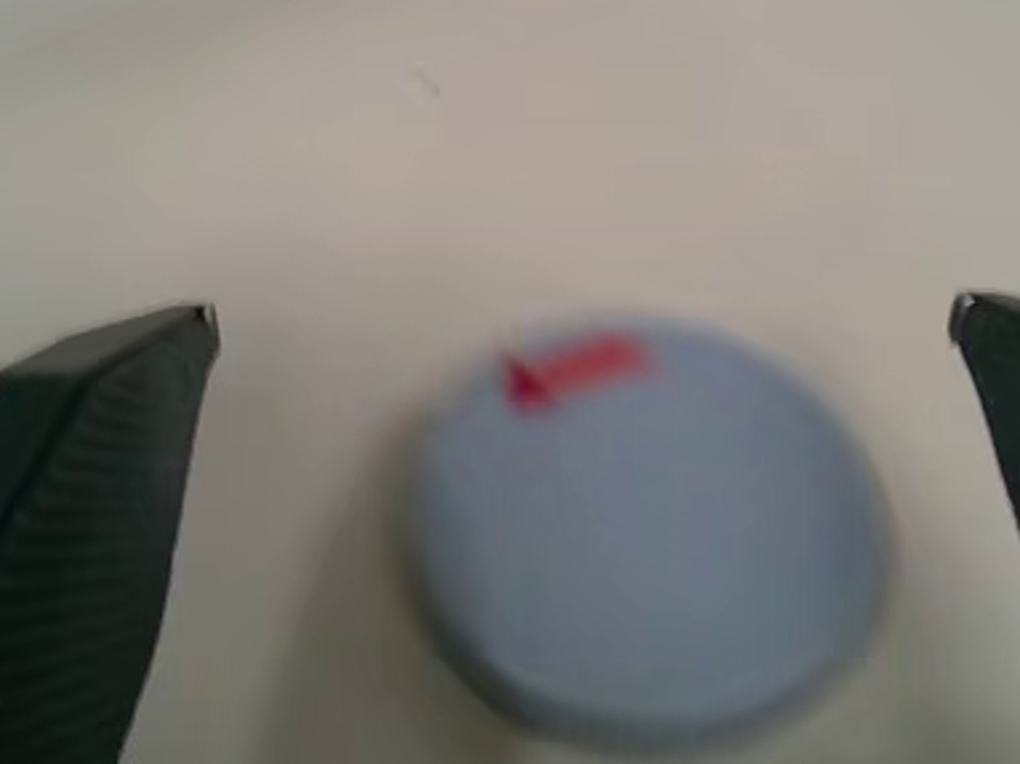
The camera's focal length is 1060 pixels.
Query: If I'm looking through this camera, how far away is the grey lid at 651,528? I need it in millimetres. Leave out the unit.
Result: 104
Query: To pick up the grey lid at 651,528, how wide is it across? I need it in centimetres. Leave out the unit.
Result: 4.9
